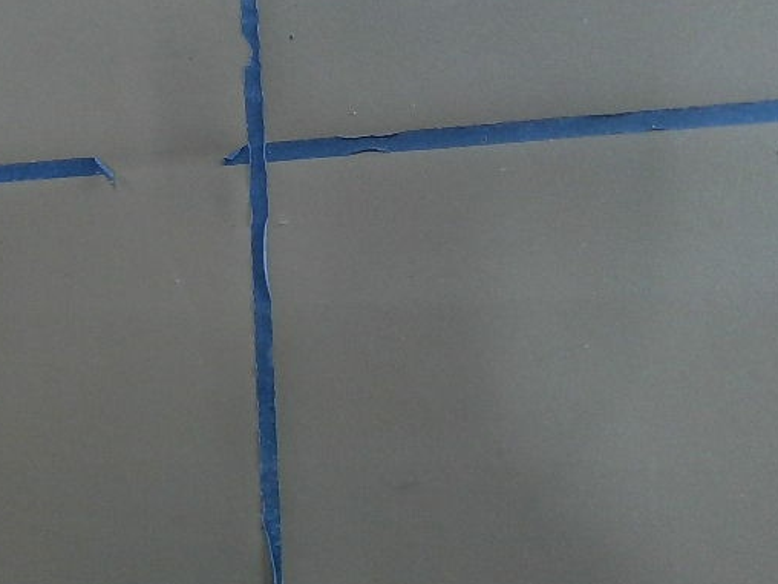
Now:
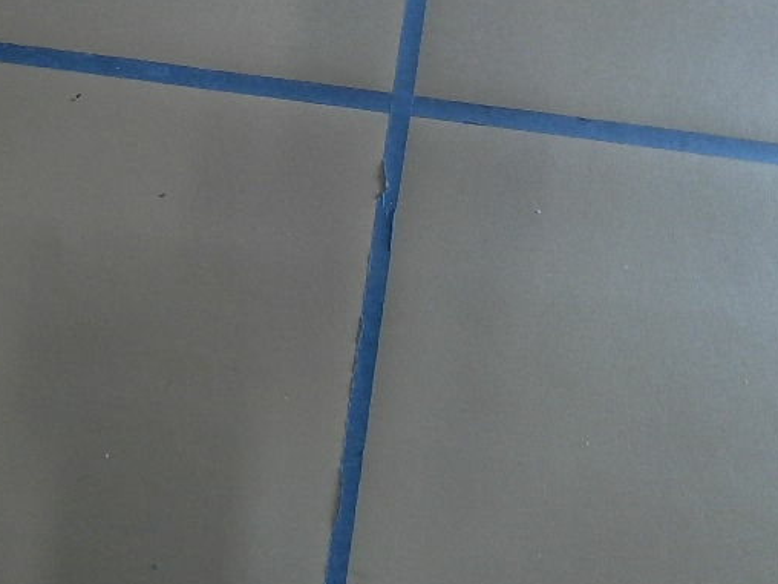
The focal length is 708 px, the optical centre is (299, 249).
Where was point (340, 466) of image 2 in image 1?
out of view
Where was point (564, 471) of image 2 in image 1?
out of view
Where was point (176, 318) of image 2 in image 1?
out of view
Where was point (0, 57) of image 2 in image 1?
[675, 123]
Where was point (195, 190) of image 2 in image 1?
out of view
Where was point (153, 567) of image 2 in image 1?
out of view
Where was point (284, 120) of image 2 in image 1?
out of view
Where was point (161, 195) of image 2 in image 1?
out of view
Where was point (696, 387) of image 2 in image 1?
out of view
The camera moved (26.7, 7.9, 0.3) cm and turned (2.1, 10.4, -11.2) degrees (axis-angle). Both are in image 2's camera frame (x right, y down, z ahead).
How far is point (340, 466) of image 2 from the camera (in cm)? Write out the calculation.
Same point in image 1: out of view, so can't triangulate
Estimated depth ≈ 33.8 cm
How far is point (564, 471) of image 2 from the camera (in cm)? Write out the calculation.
Same point in image 1: out of view, so can't triangulate
Estimated depth ≈ 33.6 cm
